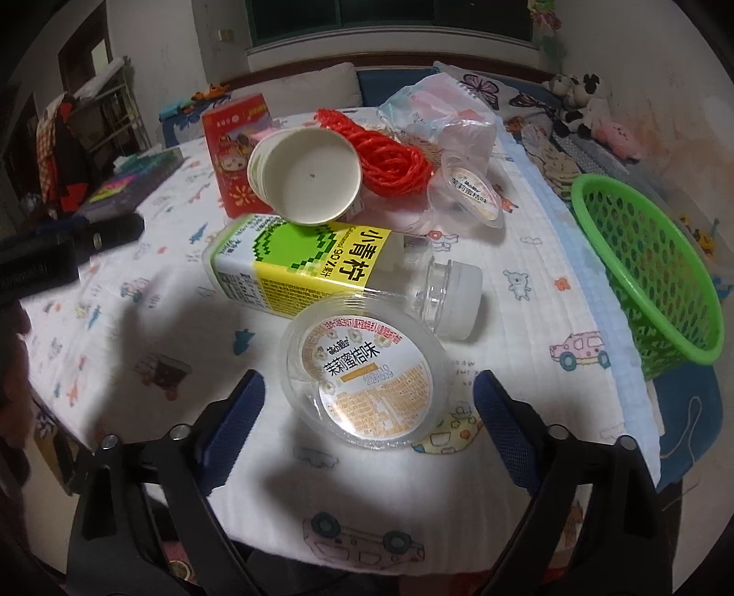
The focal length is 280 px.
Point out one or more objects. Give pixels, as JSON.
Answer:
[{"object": "clear pudding cup", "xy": [365, 369]}]

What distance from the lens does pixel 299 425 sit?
0.421 feet

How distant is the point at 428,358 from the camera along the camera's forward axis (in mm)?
96

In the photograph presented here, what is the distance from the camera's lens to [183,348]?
0.532ft

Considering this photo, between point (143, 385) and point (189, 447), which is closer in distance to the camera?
point (189, 447)

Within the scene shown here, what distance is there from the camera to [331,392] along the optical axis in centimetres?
12.1

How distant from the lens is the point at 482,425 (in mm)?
121

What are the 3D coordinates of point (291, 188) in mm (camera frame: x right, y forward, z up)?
(-41, 138, 56)

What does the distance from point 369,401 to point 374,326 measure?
0.04 meters

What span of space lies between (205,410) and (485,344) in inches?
5.58

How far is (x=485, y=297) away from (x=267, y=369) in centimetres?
14.0

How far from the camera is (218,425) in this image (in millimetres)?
71

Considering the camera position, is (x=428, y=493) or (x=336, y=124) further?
(x=336, y=124)

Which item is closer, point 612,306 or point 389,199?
point 612,306

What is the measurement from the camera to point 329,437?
0.12 meters

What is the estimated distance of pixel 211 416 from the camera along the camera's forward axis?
74 millimetres

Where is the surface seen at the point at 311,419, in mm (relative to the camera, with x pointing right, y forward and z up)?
(-28, 125, -59)

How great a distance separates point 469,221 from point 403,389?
14.7 centimetres
